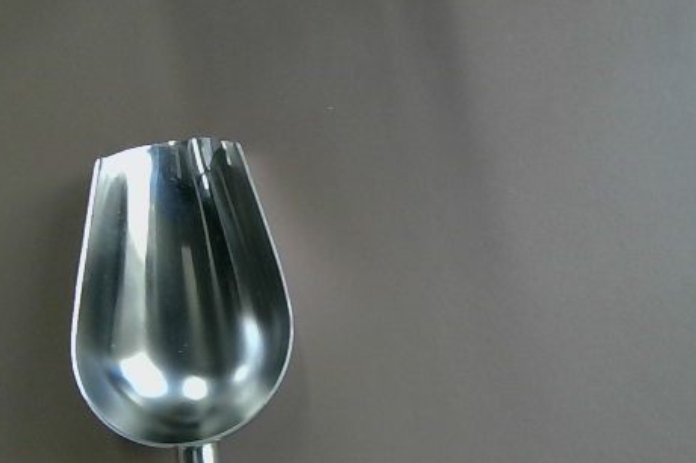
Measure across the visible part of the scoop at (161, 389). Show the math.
Real size: about 8.2 cm
Edges: (77, 381), (267, 399)
Apparent size = sqrt((267 - 77)^2 + (399 - 381)^2) = 191 px
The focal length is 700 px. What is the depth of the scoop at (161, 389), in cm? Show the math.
Depth = focal length * real size / apparent size = 700 * 8.2 / 191 = 30.1 cm
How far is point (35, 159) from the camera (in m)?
0.351
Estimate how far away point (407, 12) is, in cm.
34.5
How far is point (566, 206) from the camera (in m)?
0.335
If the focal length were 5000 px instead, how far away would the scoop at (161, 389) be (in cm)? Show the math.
Depth = focal length * real size / apparent size = 5000 * 8.2 / 191 = 214.7 cm
